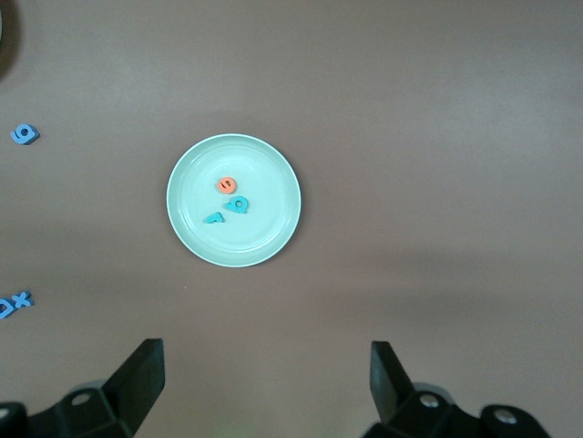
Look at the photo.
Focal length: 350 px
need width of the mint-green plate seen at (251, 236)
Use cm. The mint-green plate seen at (251, 236): about 19.7 cm.
